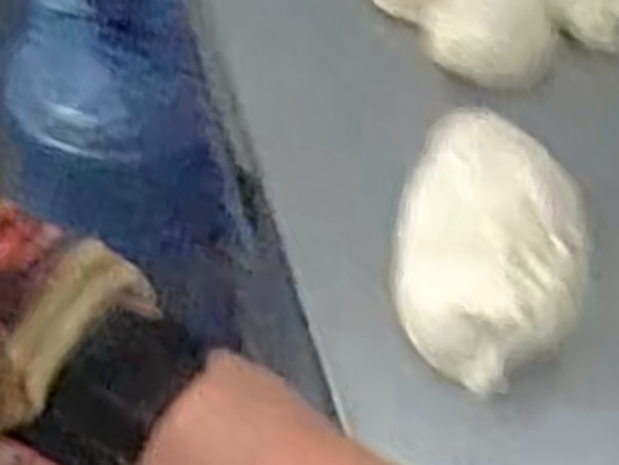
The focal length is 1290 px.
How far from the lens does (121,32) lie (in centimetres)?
131.8

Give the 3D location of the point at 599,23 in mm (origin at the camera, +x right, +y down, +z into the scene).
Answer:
(163, -117, 739)

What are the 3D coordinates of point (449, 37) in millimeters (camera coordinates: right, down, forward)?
(80, -110, 748)

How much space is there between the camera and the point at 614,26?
737 millimetres

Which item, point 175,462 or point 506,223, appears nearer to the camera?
point 175,462

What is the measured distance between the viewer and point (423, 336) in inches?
24.23

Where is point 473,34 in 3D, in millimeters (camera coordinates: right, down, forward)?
(93, -112, 746)

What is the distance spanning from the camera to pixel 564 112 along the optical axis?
739 mm

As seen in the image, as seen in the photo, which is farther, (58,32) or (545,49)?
(58,32)

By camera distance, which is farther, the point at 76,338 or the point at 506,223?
the point at 506,223

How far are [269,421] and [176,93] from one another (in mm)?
911

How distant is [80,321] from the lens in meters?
0.383

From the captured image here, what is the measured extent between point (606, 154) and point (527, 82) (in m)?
0.061

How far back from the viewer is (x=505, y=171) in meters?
0.645

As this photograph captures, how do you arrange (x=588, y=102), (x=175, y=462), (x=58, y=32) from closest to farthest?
(x=175, y=462) < (x=588, y=102) < (x=58, y=32)

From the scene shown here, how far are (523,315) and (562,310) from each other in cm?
4.6

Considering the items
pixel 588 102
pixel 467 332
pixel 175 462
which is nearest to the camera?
pixel 175 462

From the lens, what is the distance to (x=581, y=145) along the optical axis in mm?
740

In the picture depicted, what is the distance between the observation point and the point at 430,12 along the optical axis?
2.447 feet

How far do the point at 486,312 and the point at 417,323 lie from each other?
0.131 ft

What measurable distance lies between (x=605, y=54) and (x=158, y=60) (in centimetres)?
63.7

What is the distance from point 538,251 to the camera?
0.601m

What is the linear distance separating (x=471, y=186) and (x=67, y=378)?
303mm
